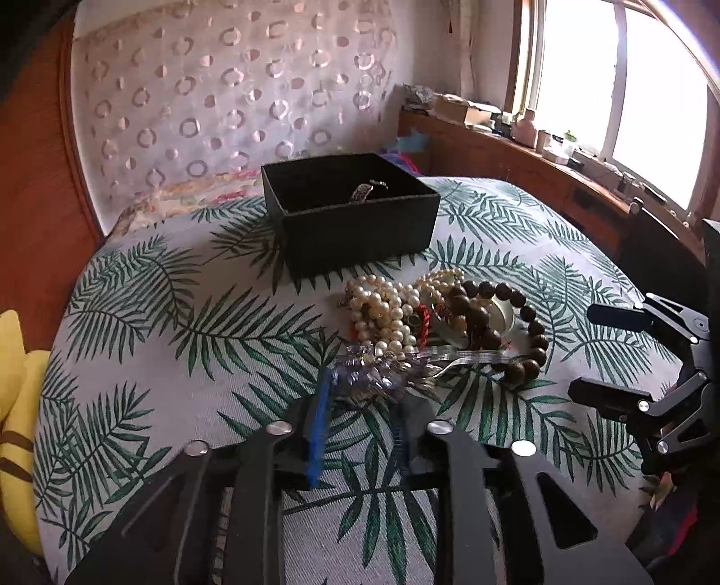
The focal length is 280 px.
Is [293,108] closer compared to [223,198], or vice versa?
[223,198]

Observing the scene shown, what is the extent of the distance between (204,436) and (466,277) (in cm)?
22.1

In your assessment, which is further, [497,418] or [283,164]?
[283,164]

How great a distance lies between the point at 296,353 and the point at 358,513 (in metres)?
0.099

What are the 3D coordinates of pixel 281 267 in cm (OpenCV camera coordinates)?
(-6.3, -3.1, 21.9)

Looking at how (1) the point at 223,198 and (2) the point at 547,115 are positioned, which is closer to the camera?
(1) the point at 223,198

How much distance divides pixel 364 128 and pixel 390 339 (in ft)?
7.083

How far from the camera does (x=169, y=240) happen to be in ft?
0.813

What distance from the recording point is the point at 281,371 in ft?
0.507

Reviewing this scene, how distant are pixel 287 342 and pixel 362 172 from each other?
0.214 metres

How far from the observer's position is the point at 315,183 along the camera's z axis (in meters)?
0.276

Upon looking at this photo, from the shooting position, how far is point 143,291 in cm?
19.3

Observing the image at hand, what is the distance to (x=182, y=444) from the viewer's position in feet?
0.377

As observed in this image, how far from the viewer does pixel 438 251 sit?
24.6 centimetres

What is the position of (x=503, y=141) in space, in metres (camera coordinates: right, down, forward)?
(0.798, -0.915, 1.184)

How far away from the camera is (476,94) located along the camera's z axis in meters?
1.505

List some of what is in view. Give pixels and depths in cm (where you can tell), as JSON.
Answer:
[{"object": "black open box", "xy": [351, 212], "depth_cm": 18.4}, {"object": "patterned curtain", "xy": [225, 90], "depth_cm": 124.5}, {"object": "wooden ledge", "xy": [540, 167], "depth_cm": 101.7}, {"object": "silver bangle", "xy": [367, 191]}]

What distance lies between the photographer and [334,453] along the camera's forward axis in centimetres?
12.3
